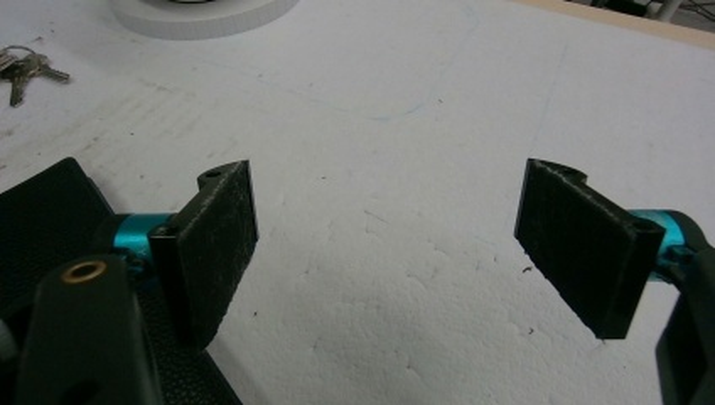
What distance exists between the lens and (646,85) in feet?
0.814

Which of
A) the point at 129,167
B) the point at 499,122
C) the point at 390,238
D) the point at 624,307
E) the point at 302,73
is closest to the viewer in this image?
the point at 624,307

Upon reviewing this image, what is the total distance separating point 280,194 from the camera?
0.192 m

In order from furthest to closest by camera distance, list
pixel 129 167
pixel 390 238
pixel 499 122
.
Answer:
pixel 499 122 → pixel 129 167 → pixel 390 238

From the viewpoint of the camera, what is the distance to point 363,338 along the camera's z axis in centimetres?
14.8

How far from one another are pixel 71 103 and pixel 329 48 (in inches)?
7.04

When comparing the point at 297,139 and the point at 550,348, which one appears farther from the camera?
the point at 297,139

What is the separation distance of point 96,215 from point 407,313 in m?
0.145

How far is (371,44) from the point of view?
0.280 meters

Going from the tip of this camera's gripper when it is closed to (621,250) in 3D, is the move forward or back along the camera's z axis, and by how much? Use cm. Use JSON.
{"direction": "back", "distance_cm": 3.9}

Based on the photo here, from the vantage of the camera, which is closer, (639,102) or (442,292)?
(442,292)

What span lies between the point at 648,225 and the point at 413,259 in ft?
0.344

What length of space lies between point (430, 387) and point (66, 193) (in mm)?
184

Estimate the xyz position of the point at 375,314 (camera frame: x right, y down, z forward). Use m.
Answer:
(0.008, 0.047, 0.154)

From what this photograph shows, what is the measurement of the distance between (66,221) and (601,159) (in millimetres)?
274

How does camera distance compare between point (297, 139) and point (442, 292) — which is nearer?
point (442, 292)

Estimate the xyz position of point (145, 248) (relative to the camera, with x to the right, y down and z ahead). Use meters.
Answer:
(-0.044, 0.010, 0.077)

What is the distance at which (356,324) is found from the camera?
0.497 feet

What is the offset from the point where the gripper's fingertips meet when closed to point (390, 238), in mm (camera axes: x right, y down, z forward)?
(7, 11, 64)

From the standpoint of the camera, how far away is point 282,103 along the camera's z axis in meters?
0.237

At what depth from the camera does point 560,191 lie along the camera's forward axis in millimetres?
91

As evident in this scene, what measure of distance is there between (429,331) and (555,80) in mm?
202

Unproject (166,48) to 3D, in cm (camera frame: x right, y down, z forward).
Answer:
(-14.6, -11.7, 27.8)

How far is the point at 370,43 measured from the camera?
11.09 inches

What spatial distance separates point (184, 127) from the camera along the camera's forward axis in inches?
8.83

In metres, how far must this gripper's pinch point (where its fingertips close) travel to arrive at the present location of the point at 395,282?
0.059

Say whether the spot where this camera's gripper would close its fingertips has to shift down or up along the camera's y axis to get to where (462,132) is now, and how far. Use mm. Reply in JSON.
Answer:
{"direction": "up", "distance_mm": 48}
